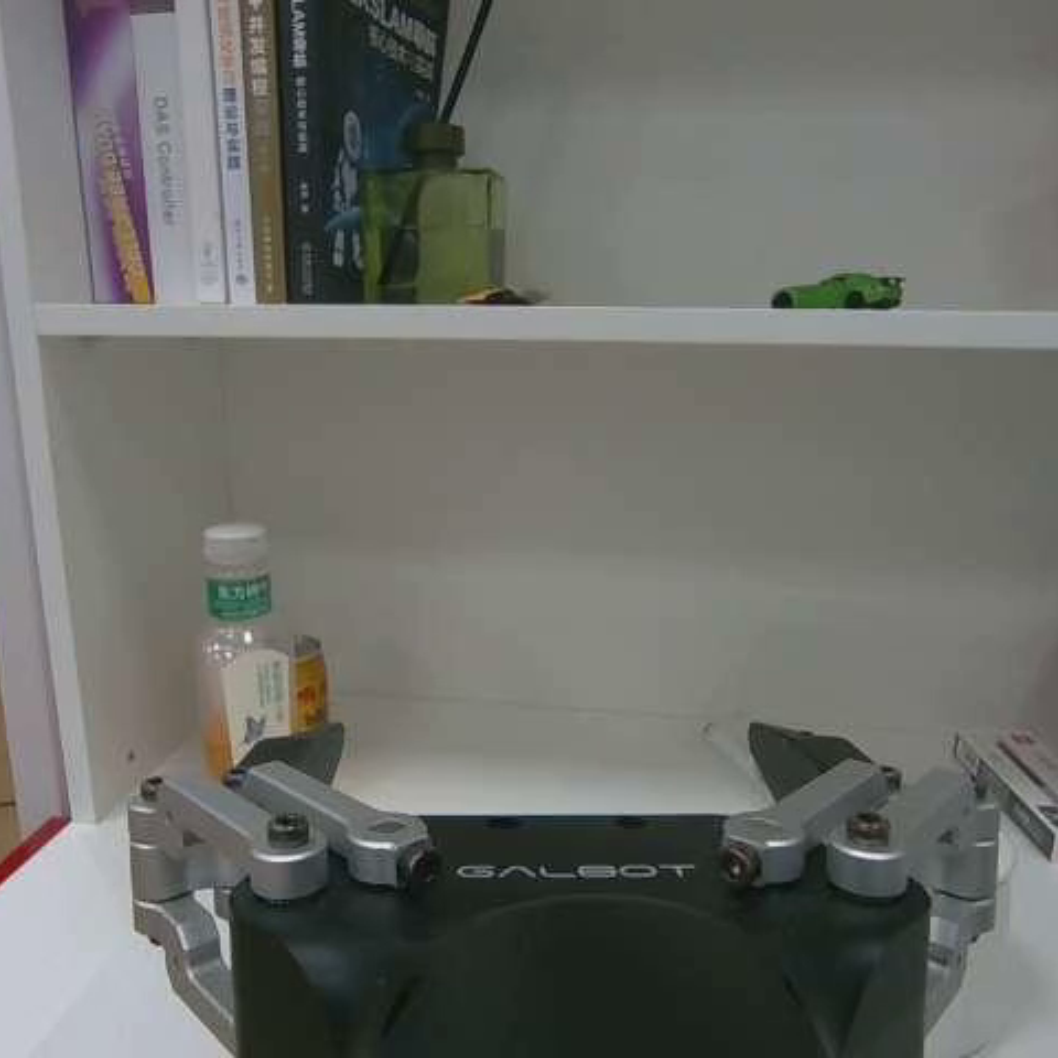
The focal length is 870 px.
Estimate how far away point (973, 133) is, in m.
0.62
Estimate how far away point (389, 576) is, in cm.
77.2
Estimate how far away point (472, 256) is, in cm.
57.0
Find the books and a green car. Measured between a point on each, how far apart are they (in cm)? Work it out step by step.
Books: at (258, 144), depth ≈ 51.6 cm
Green car: at (836, 294), depth ≈ 54.3 cm
Difference in the image plane ≈ 36.5 cm
Depth difference = 54.3 − 51.6 = 2.7 cm
Distance = √(difference in the image plane² + depth difference²) = √(36.5² + 2.7²) = 36.6 cm
